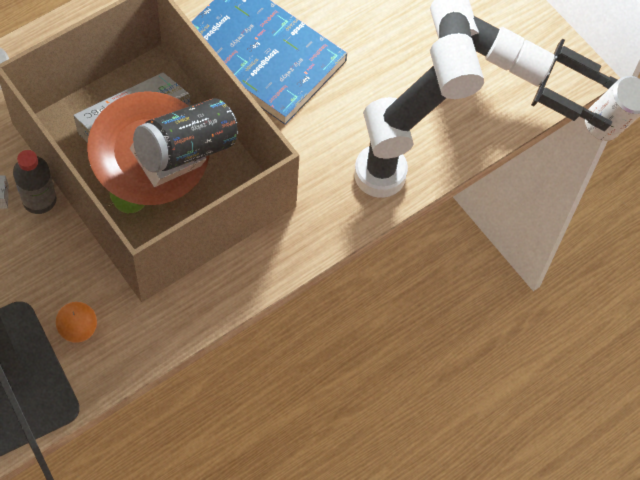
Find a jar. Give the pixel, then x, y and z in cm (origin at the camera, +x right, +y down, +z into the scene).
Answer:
(185, 135), at (-20.3, -15.8, 201.0)

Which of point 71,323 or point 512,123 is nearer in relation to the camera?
point 71,323

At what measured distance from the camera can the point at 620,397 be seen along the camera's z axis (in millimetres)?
2998

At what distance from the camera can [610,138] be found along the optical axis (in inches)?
87.09

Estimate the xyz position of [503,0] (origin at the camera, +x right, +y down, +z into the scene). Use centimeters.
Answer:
(33.0, -43.1, 239.4)

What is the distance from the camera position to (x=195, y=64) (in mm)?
2213

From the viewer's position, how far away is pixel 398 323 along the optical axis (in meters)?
3.054

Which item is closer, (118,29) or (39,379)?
(39,379)

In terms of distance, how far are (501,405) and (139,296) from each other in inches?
45.68

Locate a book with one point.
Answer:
(270, 52)

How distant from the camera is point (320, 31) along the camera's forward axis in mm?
2346

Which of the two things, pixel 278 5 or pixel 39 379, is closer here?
pixel 39 379

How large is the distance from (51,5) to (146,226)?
4.705 feet

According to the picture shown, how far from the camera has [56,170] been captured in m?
2.112

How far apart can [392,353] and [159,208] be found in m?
0.999

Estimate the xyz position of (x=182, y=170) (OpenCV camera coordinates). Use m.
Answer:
(-0.215, -0.109, 2.083)

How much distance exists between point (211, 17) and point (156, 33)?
0.104 m

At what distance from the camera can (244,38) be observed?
7.546 feet

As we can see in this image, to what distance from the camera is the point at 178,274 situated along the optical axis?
2.103 meters
